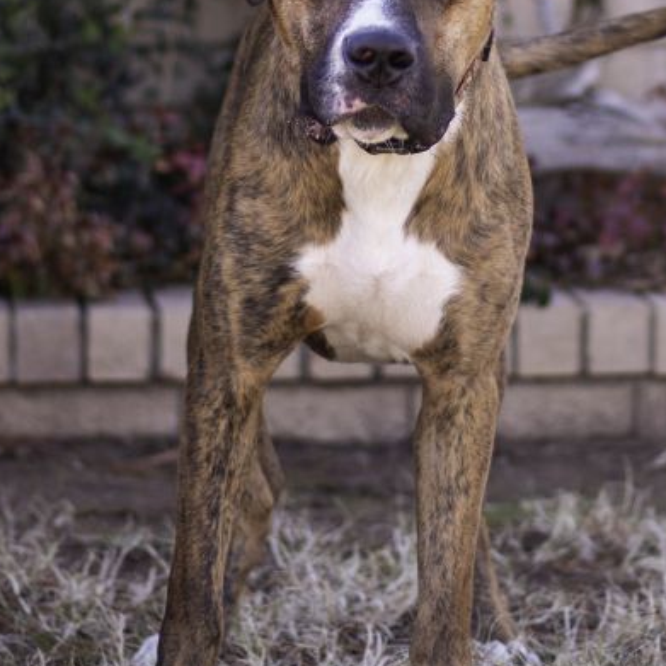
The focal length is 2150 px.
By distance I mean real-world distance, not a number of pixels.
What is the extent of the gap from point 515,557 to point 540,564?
76mm

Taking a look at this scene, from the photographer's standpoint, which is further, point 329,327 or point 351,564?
point 351,564

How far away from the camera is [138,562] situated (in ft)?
16.2

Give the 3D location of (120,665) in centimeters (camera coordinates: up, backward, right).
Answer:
(-64, -420, -41)

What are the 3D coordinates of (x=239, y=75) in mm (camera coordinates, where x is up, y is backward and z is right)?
(493, -4115, -180)

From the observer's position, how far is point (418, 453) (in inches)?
153

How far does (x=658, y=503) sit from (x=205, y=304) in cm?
206

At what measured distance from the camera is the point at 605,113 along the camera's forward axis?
6660 mm

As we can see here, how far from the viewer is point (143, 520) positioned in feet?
17.4

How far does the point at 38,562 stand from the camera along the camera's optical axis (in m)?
4.75

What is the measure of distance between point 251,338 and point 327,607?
99 cm

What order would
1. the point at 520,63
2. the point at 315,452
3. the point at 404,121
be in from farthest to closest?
the point at 315,452
the point at 520,63
the point at 404,121

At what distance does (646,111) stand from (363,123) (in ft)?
11.5

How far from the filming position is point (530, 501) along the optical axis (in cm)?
543

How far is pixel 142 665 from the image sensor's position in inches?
165

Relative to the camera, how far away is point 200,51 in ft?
22.1

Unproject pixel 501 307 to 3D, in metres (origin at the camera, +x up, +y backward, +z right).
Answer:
(0.05, -3.79, 0.30)

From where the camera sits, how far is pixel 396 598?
15.2ft

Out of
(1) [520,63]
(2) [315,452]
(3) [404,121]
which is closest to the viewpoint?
(3) [404,121]

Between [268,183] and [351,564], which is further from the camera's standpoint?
[351,564]

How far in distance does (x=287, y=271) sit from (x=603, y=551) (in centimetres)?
165

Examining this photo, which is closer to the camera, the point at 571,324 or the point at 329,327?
the point at 329,327

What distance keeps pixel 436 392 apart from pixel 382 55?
29.2 inches
